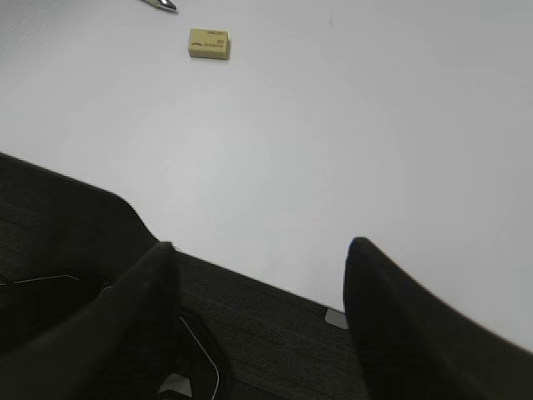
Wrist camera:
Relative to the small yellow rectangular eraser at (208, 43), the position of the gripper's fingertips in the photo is lower.
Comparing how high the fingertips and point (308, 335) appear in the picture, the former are higher.
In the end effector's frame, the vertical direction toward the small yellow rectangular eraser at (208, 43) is up.
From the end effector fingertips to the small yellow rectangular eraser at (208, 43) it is 27 cm.
